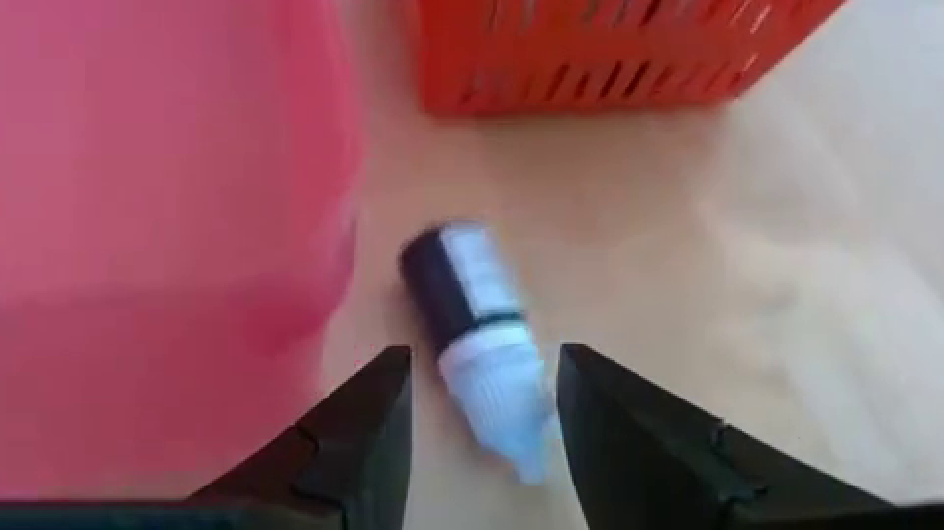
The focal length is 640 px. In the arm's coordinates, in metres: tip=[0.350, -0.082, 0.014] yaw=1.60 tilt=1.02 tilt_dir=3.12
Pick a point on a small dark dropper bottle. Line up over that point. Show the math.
Small dark dropper bottle: at (475, 341)
Where the gripper would land: (479, 379)
Gap right in the image ≈ -0.001 m
Gap up in the image ≈ 0.007 m
Image right, in the arm's axes = (cos(yaw), sin(yaw)) = (cos(1.60), sin(1.60)) = (-0.029, 1.000)
Image up, in the arm's axes = (-sin(yaw), cos(yaw)) = (-1.000, -0.029)
Move = gap right * image right + gap up * image up = -0.001 * (-0.029, 1.000) + 0.007 * (-1.000, -0.029) = (-0.007, -0.001) m
Goal = tip + move = (0.350, -0.082) + (-0.007, -0.001) = (0.343, -0.083) m
Distance to move = sqrt((-0.007)^2 + (-0.001)^2) = 0.007 m
Lined up already (within 0.02 m)? 0.007 < 0.02, so yes
